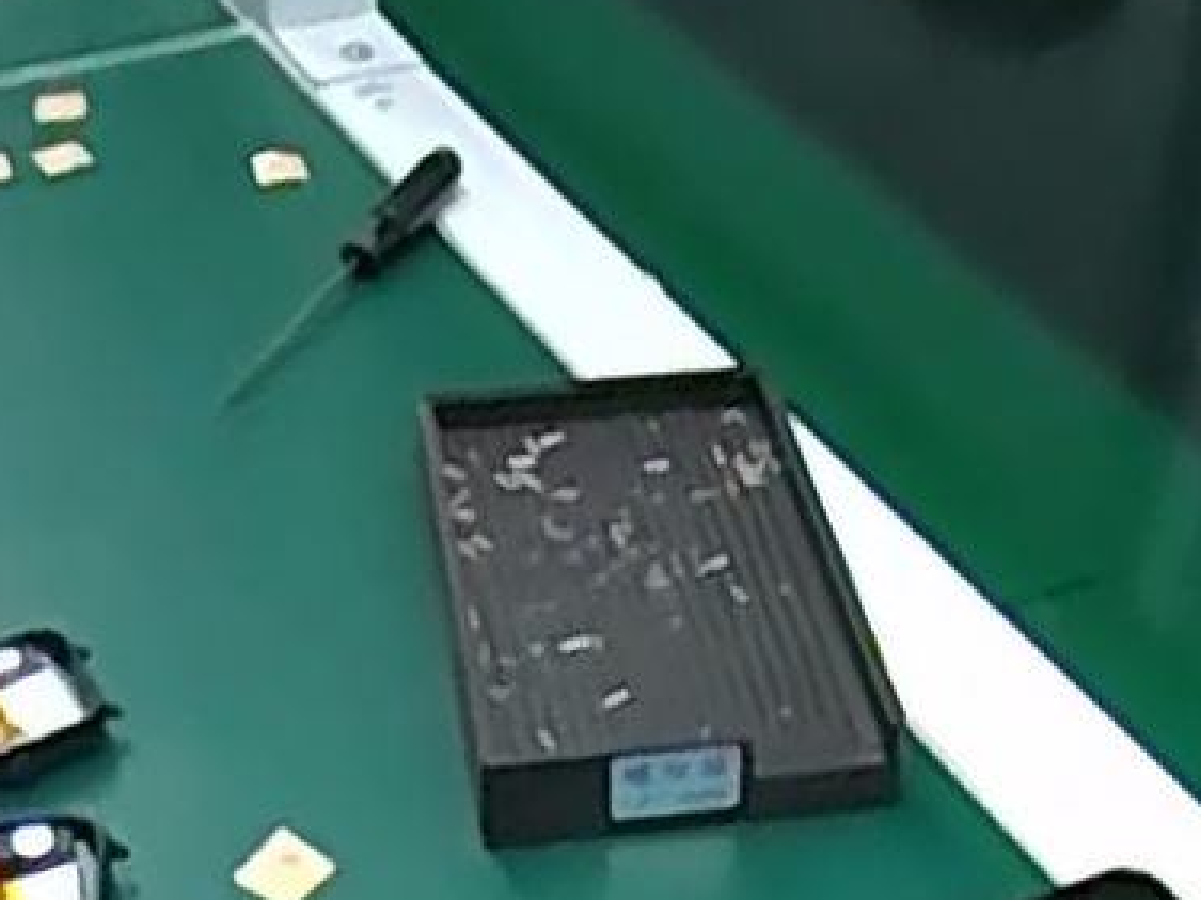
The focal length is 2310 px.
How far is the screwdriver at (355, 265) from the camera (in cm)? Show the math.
Edge pixels: (451, 147), (229, 408)
Real size across the line of sight ≈ 9.6 cm
Apparent size = sqrt((451 - 229)^2 + (408 - 147)^2) = 343 px
Depth = focal length * real size / apparent size = 2310 * 9.6 / 343 = 64.7 cm
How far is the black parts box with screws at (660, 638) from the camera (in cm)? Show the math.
Edge pixels: (644, 376), (696, 821)
Real size across the line of sight ≈ 10.4 cm
Apparent size = sqrt((696 - 644)^2 + (821 - 376)^2) = 448 px
Depth = focal length * real size / apparent size = 2310 * 10.4 / 448 = 53.6 cm
